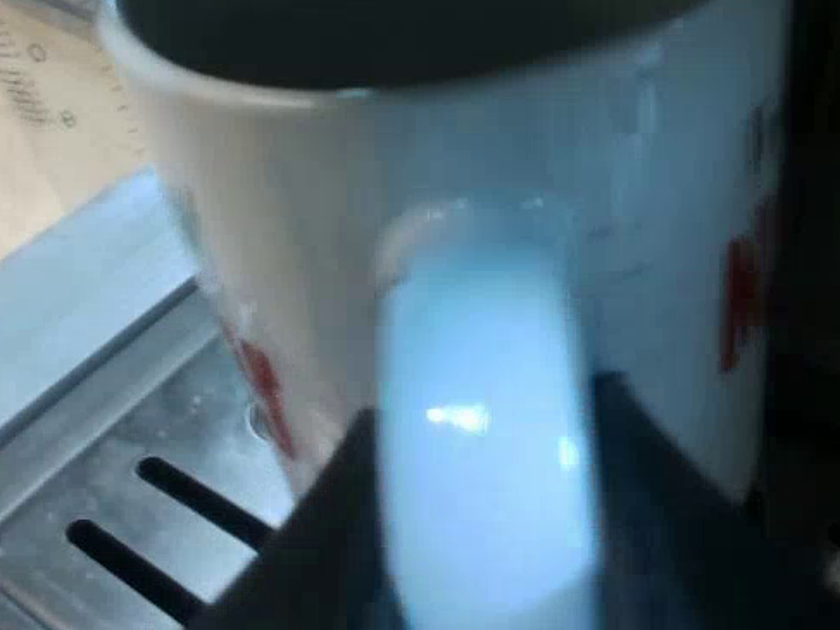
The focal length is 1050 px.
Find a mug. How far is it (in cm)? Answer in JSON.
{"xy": [523, 214], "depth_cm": 10.0}
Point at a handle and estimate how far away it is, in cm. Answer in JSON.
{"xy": [488, 513], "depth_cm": 8.1}
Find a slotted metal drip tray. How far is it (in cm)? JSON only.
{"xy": [121, 510], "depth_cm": 18.4}
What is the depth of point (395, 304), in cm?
9.5
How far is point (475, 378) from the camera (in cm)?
8.6
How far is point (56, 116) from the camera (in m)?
0.303
